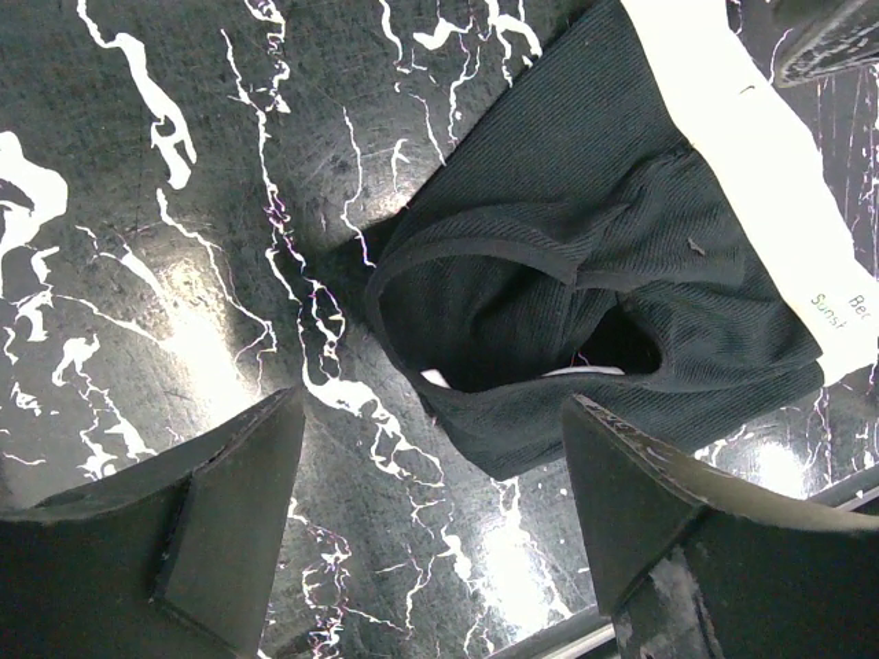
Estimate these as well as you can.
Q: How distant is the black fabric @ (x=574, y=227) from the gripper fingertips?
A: approx 0.105m
